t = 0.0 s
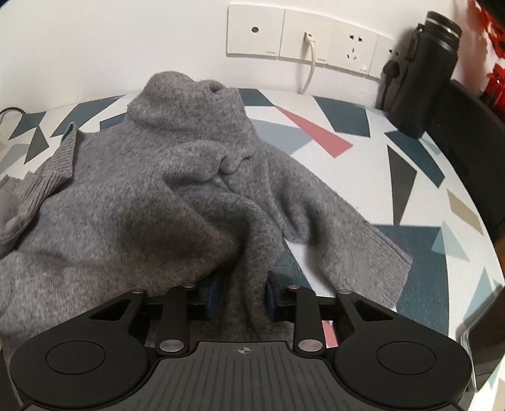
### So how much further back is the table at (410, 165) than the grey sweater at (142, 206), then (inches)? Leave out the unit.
5.9

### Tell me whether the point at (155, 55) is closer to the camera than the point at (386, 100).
Yes

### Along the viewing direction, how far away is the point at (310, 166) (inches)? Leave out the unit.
10.4

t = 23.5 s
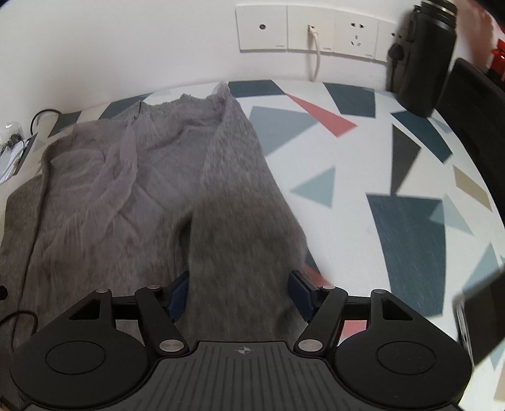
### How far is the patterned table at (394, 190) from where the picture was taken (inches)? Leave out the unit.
9.2

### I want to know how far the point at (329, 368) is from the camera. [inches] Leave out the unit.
1.8

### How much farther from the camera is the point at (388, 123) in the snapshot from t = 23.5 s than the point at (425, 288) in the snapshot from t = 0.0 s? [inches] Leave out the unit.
4.8

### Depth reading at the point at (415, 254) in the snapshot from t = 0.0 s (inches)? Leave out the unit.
7.9

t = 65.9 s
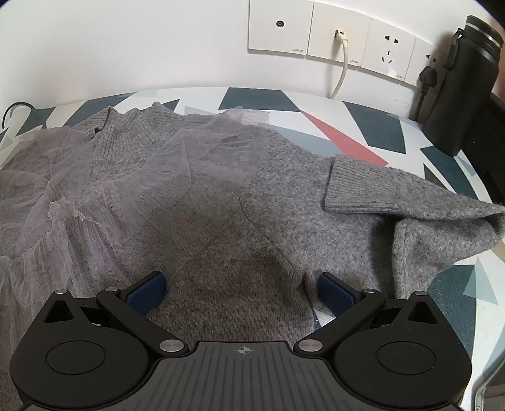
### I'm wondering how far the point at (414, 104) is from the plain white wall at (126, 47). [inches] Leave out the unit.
19.7

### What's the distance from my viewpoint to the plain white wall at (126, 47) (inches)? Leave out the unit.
10.6

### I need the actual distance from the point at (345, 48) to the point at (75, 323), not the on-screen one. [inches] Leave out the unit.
14.4

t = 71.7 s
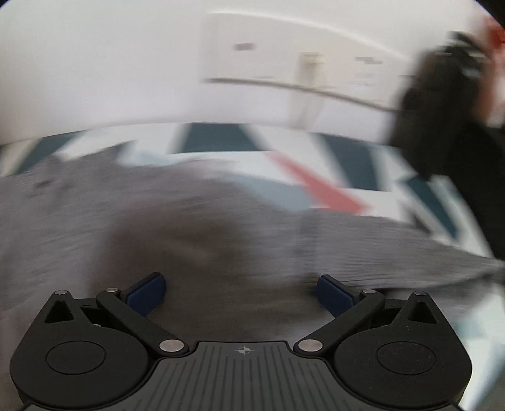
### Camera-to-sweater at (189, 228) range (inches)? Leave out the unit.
6.8

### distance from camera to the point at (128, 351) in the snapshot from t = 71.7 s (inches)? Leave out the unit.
1.9

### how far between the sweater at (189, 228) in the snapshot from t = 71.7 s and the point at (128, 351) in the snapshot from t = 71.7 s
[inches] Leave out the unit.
5.0

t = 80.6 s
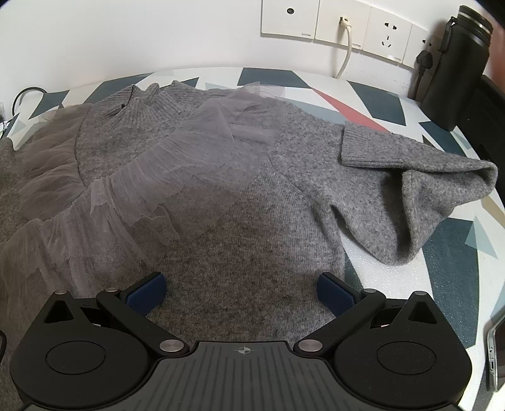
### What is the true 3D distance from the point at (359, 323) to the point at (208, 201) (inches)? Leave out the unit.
5.6

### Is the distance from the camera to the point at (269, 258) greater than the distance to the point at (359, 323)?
Yes

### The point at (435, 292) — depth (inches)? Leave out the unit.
5.8

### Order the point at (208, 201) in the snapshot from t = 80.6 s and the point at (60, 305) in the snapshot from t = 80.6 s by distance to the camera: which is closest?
point at (60, 305) in the snapshot from t = 80.6 s

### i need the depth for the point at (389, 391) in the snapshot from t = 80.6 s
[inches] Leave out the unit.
1.3

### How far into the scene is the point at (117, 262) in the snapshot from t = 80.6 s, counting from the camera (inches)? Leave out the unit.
5.8

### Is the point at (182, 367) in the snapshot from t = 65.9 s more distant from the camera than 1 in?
Yes

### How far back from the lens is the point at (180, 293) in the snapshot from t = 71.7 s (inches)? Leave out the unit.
5.7

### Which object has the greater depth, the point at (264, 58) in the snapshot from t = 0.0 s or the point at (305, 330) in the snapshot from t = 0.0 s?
point at (264, 58) in the snapshot from t = 0.0 s

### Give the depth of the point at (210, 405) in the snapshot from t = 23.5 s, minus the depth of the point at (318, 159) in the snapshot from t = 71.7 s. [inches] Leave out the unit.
-9.3

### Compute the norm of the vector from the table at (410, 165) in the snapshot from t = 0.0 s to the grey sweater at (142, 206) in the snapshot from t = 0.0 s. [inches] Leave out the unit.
14.4

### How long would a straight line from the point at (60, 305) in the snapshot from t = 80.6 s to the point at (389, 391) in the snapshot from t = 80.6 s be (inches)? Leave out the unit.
4.2

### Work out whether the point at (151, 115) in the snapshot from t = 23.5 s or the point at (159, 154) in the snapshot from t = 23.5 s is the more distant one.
point at (151, 115) in the snapshot from t = 23.5 s

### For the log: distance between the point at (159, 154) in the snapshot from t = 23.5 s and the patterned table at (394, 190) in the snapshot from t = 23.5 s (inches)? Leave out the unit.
11.4

